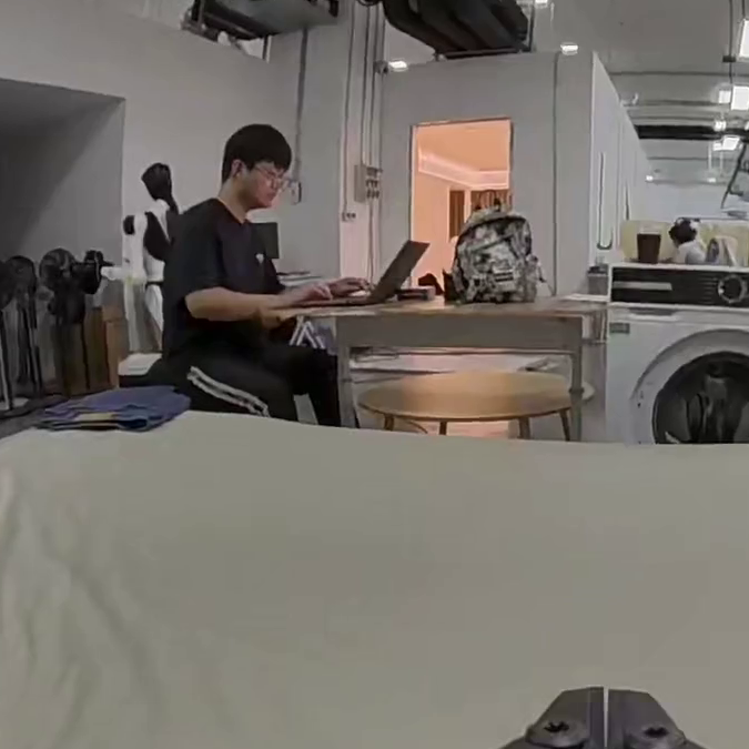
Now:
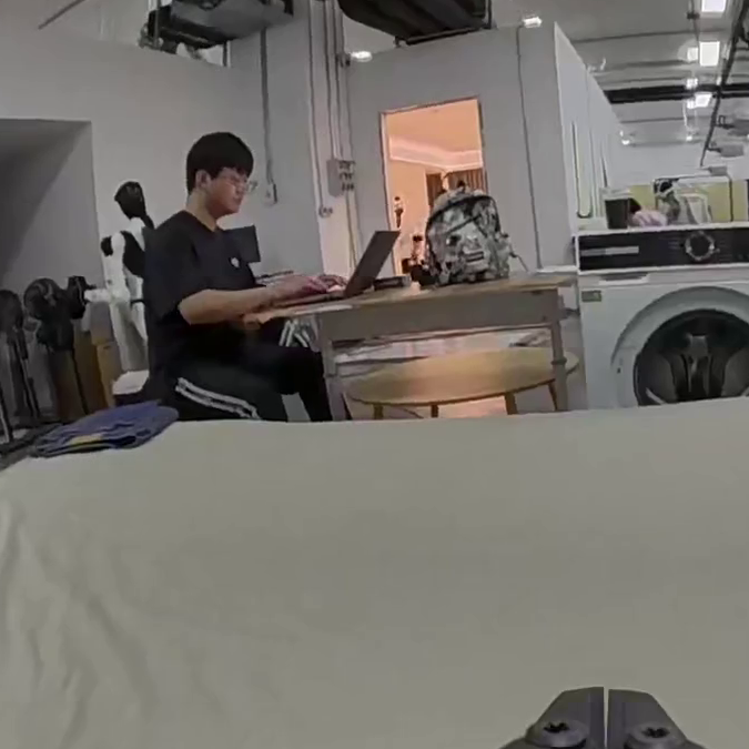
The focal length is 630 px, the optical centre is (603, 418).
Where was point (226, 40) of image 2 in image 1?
[268, 34]
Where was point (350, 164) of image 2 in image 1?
[377, 172]
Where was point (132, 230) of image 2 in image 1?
[156, 212]
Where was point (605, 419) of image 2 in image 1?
[629, 452]
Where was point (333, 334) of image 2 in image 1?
[350, 339]
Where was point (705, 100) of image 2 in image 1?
[732, 143]
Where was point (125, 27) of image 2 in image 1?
[170, 8]
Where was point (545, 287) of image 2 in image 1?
[571, 315]
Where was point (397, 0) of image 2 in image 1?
[442, 13]
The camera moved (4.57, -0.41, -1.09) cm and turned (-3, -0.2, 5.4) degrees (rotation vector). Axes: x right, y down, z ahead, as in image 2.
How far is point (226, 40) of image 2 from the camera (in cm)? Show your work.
Match in image 1: (268, 34)
Lens distortion: too large to triangulate
Depth ≈ 494.5 cm
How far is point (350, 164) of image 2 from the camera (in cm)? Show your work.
Match in image 1: (377, 172)
Lens distortion: too large to triangulate
Depth ≈ 618.0 cm
